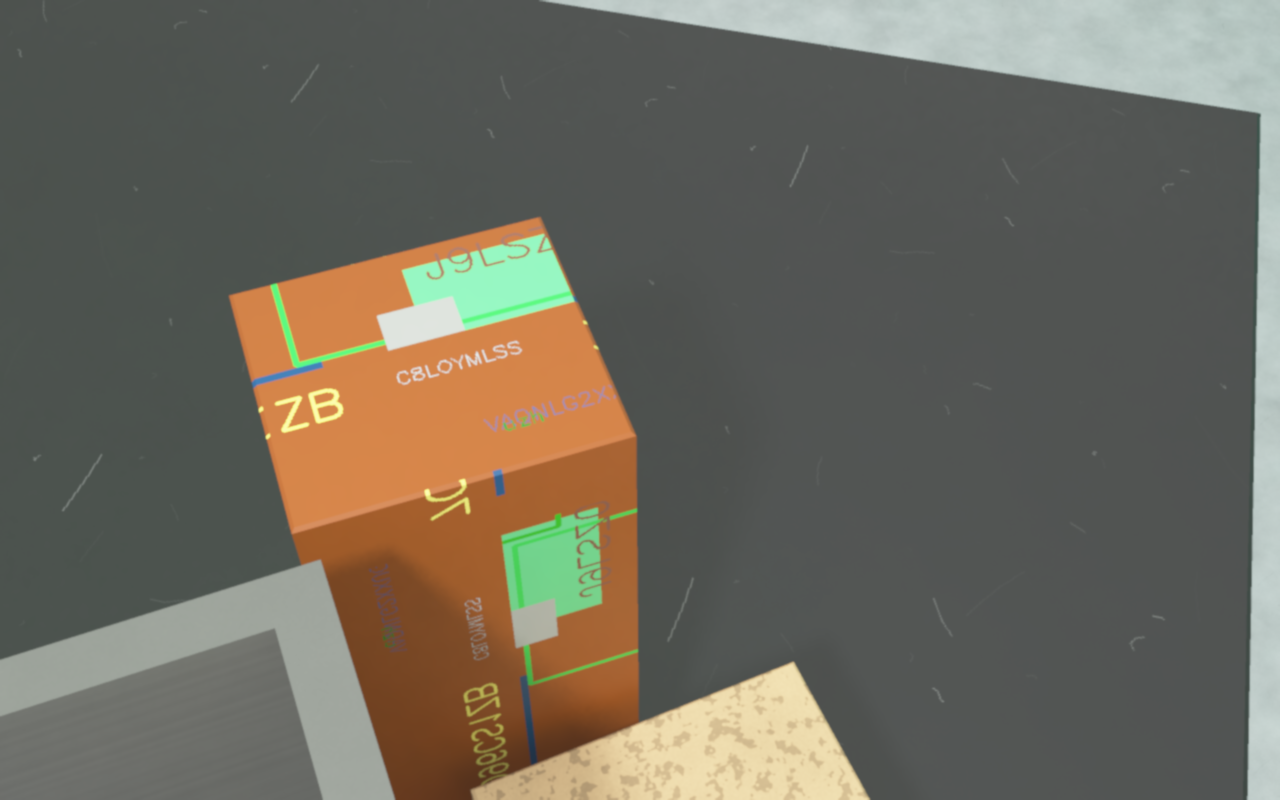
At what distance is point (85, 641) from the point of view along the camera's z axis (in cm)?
28.1

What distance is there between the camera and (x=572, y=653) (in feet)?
1.298

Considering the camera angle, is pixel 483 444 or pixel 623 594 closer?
pixel 483 444

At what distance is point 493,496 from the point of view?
33.4cm

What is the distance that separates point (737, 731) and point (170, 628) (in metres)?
0.181

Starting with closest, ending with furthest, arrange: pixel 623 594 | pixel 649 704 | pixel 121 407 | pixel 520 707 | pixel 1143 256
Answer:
pixel 623 594
pixel 520 707
pixel 649 704
pixel 121 407
pixel 1143 256

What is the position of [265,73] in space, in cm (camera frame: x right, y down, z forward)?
(-16.2, -14.2, 70.5)

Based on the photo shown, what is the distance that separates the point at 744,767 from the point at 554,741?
0.051 m

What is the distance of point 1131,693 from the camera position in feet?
1.708

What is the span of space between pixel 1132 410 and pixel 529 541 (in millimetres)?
315

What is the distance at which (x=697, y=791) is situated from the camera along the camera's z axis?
411 mm

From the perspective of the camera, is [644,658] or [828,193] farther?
[828,193]

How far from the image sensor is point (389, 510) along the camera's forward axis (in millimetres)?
326

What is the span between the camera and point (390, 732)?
39.5 centimetres

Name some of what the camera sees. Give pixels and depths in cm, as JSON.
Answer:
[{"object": "box", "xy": [458, 498], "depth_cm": 33.1}]

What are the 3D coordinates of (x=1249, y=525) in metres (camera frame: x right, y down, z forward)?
(0.210, 0.043, 0.560)

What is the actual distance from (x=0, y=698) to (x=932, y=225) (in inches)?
17.80

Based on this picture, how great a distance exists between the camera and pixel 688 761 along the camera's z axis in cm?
41.6
